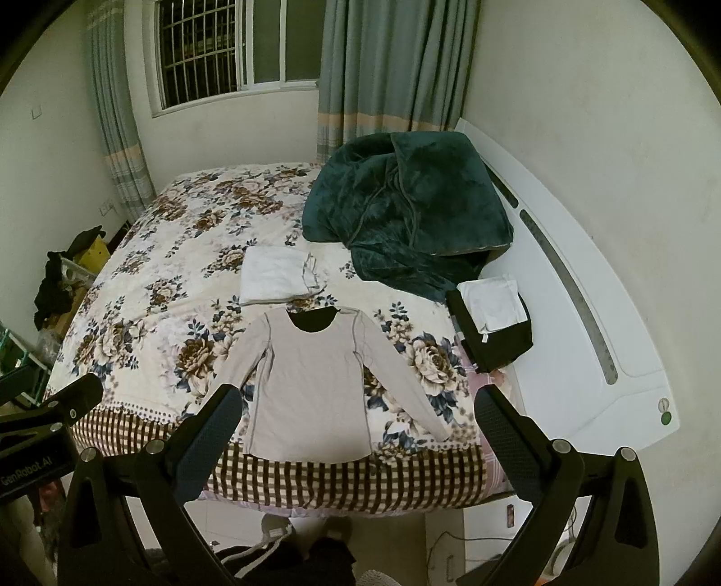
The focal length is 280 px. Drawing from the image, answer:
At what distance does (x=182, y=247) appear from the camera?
0.435 metres

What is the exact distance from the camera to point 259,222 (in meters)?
0.475

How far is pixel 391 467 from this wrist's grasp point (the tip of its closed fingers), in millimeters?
207

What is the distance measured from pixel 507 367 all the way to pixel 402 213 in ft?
0.946

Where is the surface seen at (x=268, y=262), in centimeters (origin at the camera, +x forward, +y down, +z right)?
(39.7, -6.2, -13.3)

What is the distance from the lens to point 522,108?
0.987 feet

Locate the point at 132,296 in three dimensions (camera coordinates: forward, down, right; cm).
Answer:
(36.4, -1.3, -38.4)

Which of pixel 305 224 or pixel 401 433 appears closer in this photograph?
pixel 401 433

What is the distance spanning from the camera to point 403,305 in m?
0.402

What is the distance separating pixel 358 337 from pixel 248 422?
0.567 ft

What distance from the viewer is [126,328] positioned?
0.329 m

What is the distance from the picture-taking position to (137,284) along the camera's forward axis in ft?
1.248

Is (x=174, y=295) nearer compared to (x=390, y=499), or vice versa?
(x=390, y=499)

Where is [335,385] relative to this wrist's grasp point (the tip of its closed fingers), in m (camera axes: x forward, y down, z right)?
(0.195, 0.059, -0.029)

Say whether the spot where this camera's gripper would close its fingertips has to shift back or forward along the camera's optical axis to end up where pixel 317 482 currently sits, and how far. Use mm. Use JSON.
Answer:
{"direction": "forward", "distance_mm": 125}

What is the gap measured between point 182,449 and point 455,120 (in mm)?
614

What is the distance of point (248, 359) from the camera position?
0.327 m

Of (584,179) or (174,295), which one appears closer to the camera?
(584,179)

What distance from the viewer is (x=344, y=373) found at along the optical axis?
334 millimetres

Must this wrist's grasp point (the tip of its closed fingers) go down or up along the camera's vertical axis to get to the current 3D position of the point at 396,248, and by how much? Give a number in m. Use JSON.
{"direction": "up", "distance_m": 0.122}

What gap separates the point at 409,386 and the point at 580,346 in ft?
0.729

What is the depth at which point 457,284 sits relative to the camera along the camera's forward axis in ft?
1.365

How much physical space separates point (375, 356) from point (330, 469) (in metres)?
0.150

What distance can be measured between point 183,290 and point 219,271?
2.65 inches

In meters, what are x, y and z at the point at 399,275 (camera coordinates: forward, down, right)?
(0.415, -0.044, 0.059)
